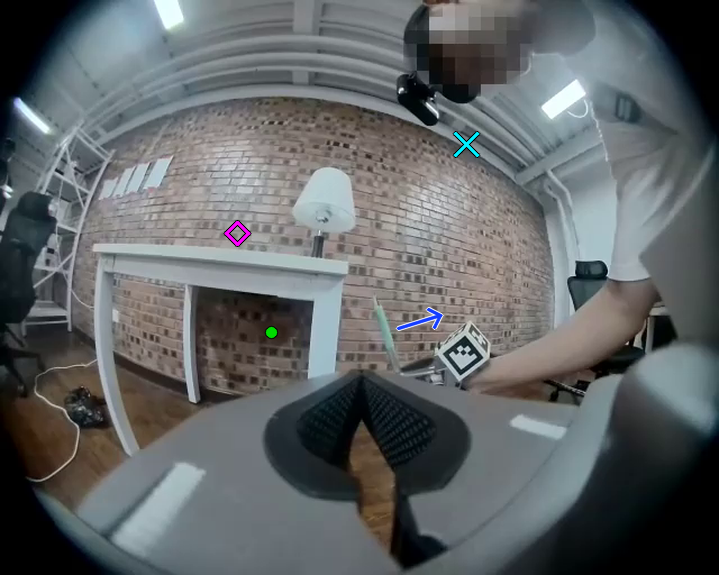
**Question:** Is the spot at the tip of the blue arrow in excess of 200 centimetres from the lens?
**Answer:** No

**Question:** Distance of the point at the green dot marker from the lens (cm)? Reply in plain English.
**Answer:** Approximately 82.6 centimetres.

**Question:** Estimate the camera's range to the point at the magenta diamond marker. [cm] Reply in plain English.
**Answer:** About 82.2 centimetres.

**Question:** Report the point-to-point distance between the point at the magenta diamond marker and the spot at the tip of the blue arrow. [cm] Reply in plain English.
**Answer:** My estimate is 135.5 centimetres.

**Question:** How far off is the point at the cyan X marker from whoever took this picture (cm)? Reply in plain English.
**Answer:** Its depth is about 135.9 centimetres.

